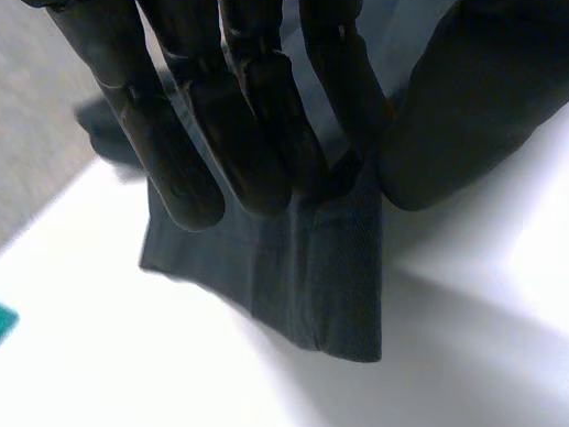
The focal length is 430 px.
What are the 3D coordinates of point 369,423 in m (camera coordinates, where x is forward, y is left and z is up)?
(0.196, -0.039, -0.097)

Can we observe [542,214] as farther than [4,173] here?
No

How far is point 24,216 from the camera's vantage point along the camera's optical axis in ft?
2.116

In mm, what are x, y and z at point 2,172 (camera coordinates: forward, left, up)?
(621, 389, 57)

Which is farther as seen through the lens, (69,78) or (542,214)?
(69,78)

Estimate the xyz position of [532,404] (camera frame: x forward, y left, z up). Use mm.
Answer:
(172, -103, -80)

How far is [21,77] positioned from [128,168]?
0.768ft

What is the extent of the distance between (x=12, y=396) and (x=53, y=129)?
0.437 m

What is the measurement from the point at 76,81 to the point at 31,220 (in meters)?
0.212

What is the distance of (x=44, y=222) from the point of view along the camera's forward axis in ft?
1.885

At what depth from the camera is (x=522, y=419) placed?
0.557 feet

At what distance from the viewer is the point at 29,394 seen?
1.004ft

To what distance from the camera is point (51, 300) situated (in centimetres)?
38.7

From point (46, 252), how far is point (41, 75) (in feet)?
0.927

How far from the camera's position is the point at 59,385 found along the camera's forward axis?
296mm

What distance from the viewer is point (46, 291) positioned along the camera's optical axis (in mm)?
406

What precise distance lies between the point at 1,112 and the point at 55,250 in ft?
0.855

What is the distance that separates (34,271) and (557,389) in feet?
1.559

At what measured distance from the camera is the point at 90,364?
0.296 m

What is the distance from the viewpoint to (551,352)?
0.181 meters
